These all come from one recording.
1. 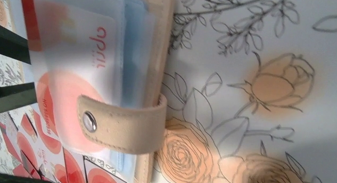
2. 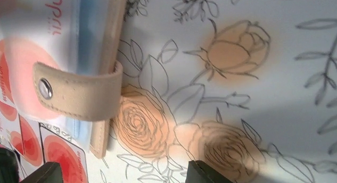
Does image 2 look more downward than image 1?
Yes.
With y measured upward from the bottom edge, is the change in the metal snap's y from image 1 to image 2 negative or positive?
Positive.
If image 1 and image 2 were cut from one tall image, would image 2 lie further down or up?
Down.
